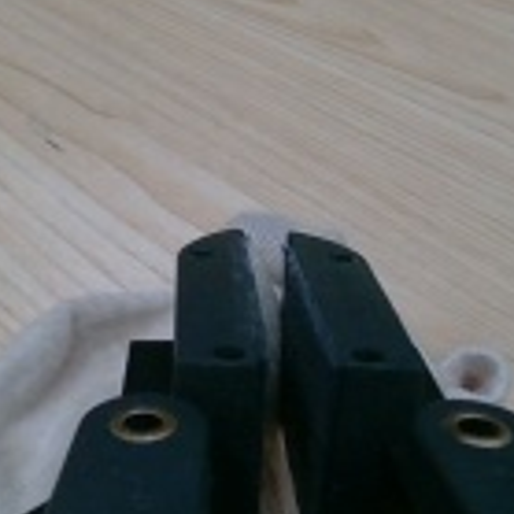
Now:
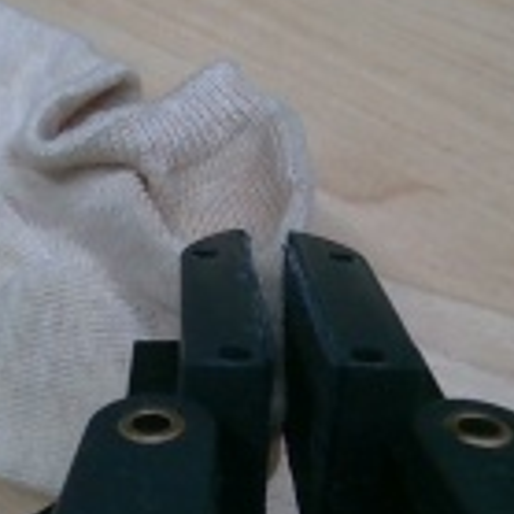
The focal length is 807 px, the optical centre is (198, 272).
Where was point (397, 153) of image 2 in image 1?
[484, 327]
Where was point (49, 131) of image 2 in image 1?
hidden
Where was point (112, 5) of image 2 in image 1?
[236, 171]
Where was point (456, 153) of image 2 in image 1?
out of view
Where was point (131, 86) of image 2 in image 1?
hidden
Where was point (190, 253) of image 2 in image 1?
on the gripper
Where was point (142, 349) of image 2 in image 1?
on the gripper
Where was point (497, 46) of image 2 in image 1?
out of view
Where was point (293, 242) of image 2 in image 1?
on the gripper
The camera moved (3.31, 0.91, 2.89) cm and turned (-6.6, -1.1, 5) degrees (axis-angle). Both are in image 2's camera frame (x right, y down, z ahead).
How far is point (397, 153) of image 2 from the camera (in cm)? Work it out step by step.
In image 1: (484, 327)
Lens distortion: small
Corrected for the turn = (484, 327) rotated by (6.6, 1.1, -5) degrees = (501, 208)
Disparity in x = 501 - 397 = 104 px
Pixels from centre = 501 - 198 = 303 px
Depth = (focal length * move right - pixels from centre * move ahead) / disparity = (807 * 3.31 - 303 * 2.89) / 104 = (2671.17 - 875.67) / 104 = 1795.5 / 104 = 17.3 cm
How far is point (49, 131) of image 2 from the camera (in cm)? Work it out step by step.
In image 1: hidden, so can't triangulate
Estimated depth ~ 14.4 cm
